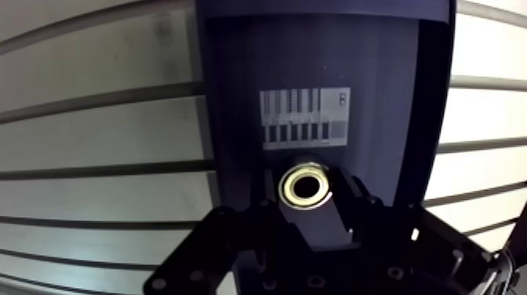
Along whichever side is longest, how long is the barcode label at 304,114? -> It's about 5.0 centimeters long.
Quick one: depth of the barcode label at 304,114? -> About 16.4 centimeters.
